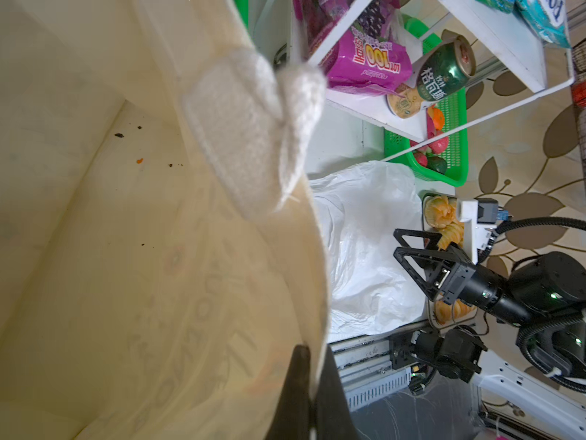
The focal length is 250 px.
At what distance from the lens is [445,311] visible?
643 mm

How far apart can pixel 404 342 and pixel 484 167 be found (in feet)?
1.953

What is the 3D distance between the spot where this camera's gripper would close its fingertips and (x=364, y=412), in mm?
540

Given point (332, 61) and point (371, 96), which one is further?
point (371, 96)

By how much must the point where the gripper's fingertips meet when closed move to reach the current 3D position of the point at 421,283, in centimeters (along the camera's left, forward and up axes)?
(-18.1, 24.7, -3.6)

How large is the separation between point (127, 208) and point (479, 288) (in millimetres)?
460

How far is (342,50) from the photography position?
0.858 ft

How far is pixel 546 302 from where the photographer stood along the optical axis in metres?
0.275

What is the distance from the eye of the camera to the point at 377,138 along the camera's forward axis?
613mm

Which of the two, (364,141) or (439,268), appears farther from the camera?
(364,141)

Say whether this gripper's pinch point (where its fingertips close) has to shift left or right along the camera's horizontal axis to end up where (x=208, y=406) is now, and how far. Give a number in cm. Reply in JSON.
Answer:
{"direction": "left", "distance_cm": 7.3}

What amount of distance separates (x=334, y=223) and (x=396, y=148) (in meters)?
0.235

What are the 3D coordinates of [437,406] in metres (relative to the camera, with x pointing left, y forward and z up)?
(-0.383, 0.612, -0.458)

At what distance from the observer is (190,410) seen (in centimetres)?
21.7

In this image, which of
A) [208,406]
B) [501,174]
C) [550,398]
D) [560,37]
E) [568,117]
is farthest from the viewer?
[501,174]

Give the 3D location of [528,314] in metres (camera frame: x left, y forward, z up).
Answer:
(-0.318, 0.302, -0.118)

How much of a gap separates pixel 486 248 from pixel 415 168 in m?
0.242

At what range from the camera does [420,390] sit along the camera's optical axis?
1.917 feet

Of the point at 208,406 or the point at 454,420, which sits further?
the point at 454,420

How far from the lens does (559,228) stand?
23.15 inches

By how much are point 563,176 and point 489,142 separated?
219 millimetres

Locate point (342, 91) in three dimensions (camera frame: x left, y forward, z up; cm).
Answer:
(-7.1, 33.4, 16.6)

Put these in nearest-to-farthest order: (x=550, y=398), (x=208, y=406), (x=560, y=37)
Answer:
(x=208, y=406), (x=560, y=37), (x=550, y=398)

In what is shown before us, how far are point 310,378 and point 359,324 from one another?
489 millimetres

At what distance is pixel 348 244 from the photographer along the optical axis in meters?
0.531

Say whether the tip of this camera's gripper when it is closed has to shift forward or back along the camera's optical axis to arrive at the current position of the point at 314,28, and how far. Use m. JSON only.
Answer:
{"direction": "forward", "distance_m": 0.196}

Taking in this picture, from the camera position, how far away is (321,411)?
63 mm
